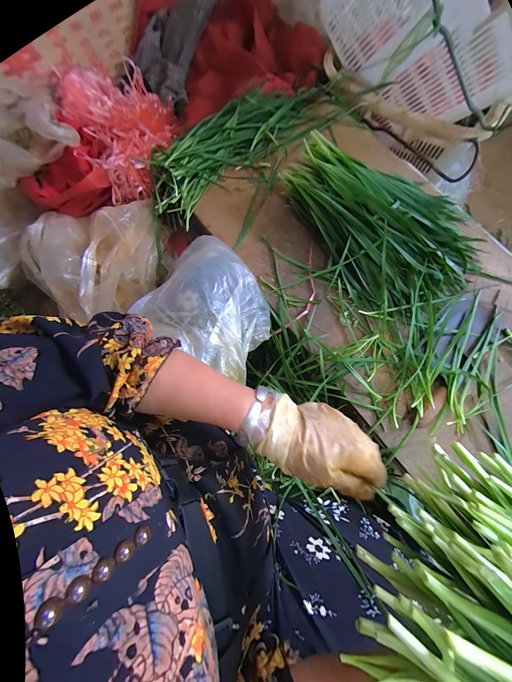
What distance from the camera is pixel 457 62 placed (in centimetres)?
48.0

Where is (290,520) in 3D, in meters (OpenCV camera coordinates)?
(0.053, 0.278, 0.379)

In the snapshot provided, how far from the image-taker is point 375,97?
586 millimetres

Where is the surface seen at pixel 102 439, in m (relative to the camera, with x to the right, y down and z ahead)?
(-0.114, 0.073, 0.180)

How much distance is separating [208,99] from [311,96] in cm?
29.2

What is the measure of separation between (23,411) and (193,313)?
236 millimetres

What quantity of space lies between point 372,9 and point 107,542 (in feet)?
3.064

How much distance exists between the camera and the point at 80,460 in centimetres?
15.9

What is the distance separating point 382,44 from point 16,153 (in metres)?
0.868

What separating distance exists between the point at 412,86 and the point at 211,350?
77.4cm

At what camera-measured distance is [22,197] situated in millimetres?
647

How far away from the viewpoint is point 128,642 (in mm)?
126

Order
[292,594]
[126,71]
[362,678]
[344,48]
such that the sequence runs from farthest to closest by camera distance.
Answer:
1. [344,48]
2. [126,71]
3. [292,594]
4. [362,678]

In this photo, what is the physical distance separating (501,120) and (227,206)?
0.622 m

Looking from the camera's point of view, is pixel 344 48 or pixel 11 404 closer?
pixel 11 404

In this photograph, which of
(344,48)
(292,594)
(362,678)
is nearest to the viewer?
(362,678)

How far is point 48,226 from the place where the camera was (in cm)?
62.4

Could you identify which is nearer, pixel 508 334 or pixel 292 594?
pixel 292 594

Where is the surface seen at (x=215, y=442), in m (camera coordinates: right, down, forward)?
(-0.052, 0.131, 0.315)

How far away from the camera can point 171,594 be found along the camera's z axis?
0.147 m

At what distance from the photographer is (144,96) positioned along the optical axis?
567 mm

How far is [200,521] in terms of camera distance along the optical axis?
228mm
